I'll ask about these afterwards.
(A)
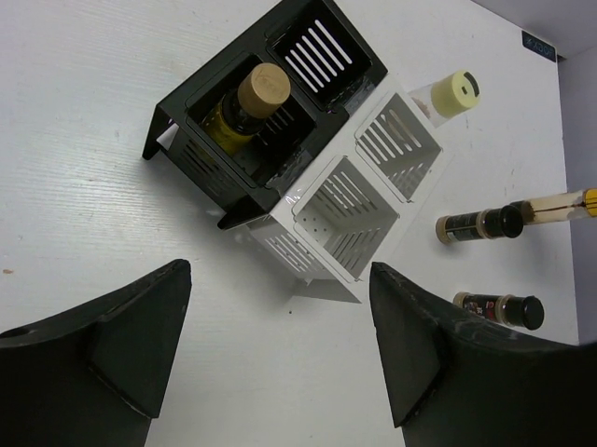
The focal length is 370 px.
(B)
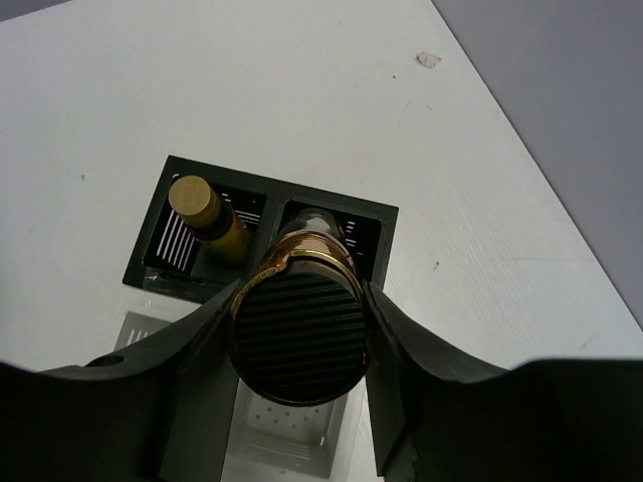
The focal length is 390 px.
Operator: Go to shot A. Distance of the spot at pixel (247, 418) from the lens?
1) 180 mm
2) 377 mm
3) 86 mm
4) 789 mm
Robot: 2)
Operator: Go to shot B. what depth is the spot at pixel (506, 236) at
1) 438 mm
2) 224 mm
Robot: 1)
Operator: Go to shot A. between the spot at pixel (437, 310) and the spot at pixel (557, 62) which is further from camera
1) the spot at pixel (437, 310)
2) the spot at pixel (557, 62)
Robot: 2)
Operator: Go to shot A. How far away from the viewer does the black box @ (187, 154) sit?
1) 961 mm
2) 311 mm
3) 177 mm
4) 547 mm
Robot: 2)
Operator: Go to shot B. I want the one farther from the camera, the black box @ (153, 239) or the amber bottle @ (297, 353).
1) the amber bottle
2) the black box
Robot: 2)
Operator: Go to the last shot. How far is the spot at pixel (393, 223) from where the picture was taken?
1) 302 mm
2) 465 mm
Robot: 1)
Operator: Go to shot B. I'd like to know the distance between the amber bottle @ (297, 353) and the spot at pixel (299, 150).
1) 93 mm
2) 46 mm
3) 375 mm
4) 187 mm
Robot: 3)
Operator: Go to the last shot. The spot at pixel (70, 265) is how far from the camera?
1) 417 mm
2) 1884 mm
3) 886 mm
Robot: 1)
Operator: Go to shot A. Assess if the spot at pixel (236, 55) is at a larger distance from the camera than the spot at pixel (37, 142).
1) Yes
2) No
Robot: 2)
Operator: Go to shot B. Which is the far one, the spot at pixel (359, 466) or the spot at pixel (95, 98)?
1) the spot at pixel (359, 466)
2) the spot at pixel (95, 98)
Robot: 2)
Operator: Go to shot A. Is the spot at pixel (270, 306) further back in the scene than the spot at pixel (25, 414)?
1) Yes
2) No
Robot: 1)
